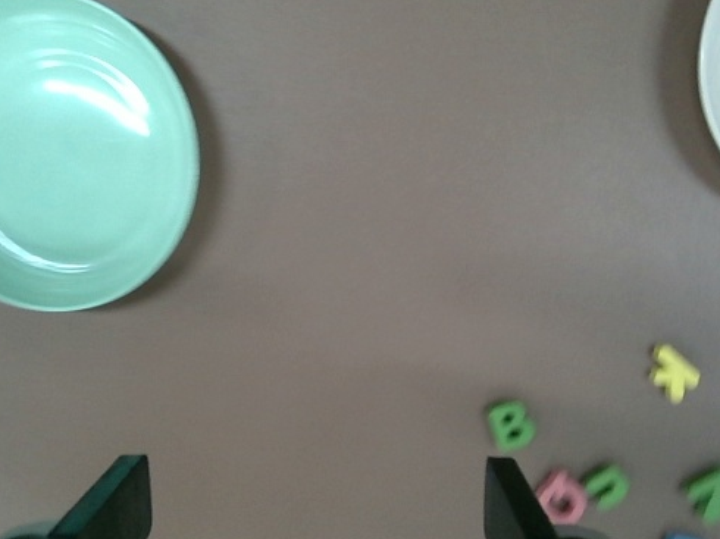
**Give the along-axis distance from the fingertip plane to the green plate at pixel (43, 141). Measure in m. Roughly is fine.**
0.22 metres in the pointing direction.

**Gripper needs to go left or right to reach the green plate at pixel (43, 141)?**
I'm going with left.

